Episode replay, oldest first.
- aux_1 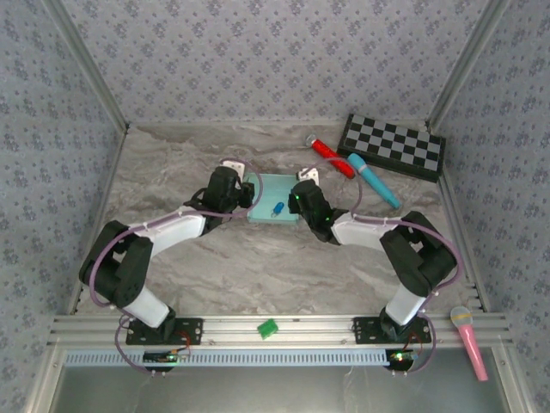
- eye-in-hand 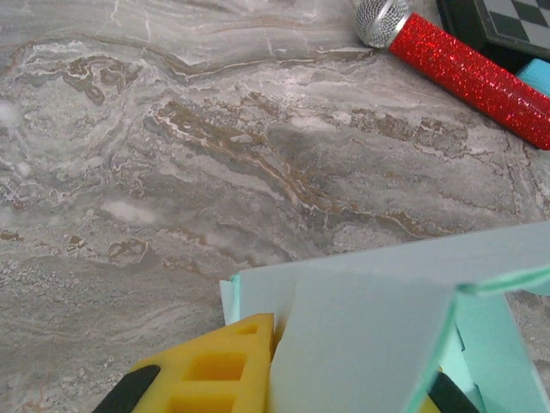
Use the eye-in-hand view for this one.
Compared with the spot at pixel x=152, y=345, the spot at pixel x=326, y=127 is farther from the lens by 101 millimeters.
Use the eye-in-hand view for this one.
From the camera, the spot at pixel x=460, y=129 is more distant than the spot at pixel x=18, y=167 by 113 millimeters.
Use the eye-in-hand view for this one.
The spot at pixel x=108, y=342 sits 178 millimeters from the camera.
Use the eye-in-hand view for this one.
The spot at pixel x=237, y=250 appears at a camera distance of 217 millimeters.
